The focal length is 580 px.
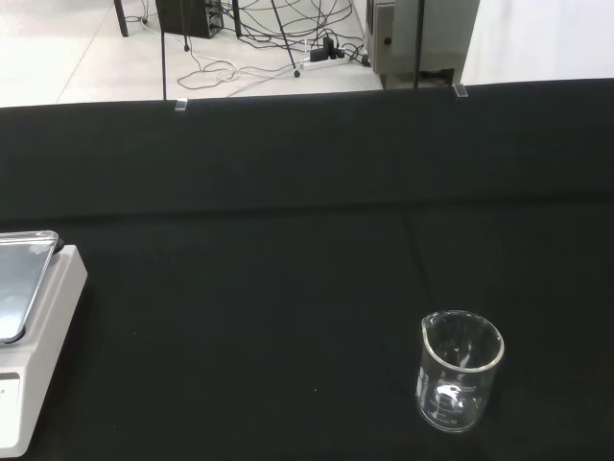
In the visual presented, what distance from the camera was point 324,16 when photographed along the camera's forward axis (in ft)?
10.303

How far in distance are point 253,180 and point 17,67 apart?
7.812 ft

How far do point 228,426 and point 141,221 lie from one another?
0.340 m

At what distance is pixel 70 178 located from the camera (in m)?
0.864

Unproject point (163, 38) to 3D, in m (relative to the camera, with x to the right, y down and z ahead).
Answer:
(-0.711, -0.938, 2.873)

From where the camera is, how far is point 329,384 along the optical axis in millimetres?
585

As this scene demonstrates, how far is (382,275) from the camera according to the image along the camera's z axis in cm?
70.0

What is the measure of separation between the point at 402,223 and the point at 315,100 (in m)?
0.355

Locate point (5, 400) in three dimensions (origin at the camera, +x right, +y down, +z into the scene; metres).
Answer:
(-0.273, 0.152, 0.530)

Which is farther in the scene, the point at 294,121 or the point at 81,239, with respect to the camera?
the point at 294,121

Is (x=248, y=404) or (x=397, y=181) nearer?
(x=248, y=404)

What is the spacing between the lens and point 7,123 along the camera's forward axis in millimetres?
986

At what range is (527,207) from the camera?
792mm

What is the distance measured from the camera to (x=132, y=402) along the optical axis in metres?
0.576

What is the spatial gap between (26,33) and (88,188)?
2661 mm

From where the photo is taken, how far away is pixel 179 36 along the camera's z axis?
299.3cm

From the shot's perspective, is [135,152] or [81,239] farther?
[135,152]
